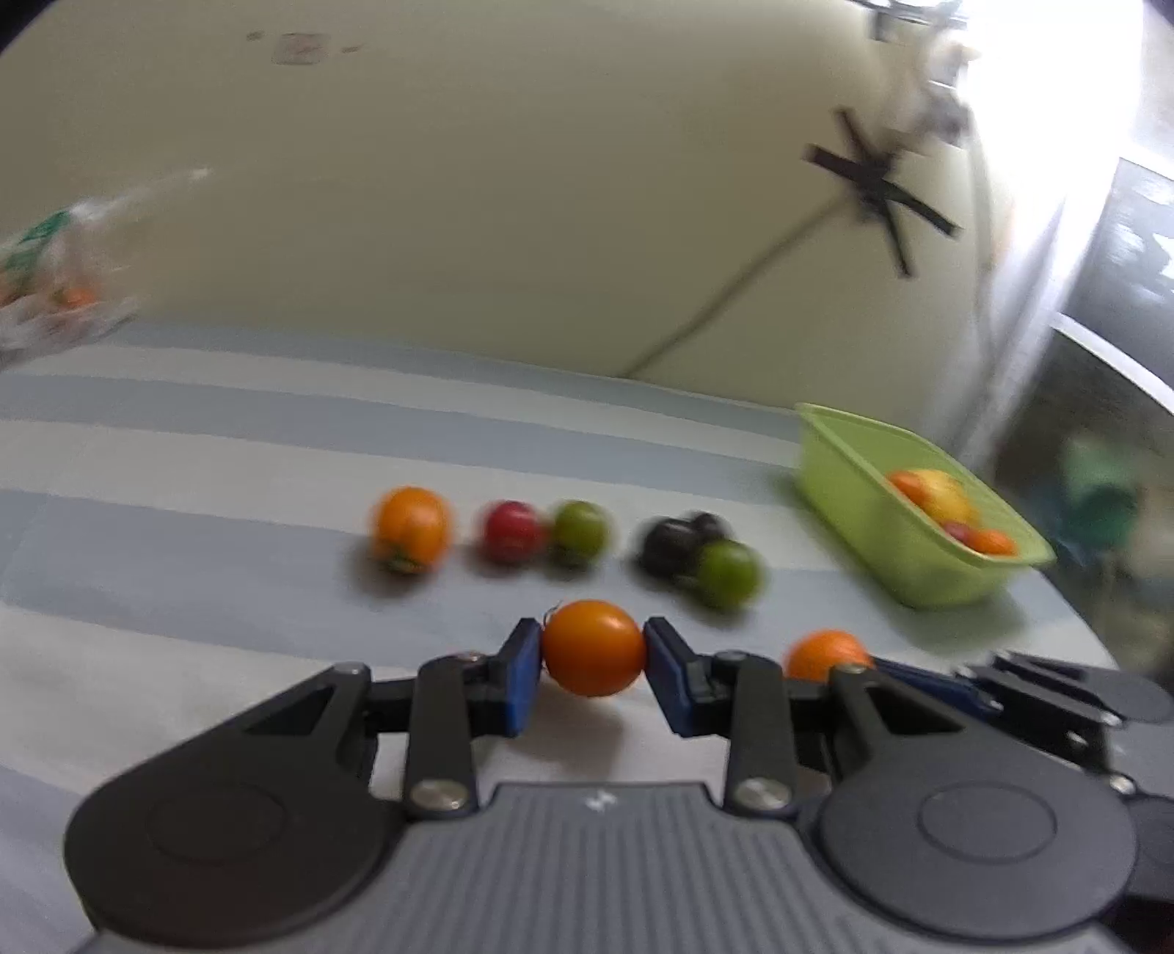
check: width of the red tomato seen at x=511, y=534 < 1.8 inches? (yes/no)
Yes
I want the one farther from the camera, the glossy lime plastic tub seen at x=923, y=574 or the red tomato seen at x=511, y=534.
The glossy lime plastic tub
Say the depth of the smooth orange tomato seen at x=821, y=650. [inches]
About 6.1 inches
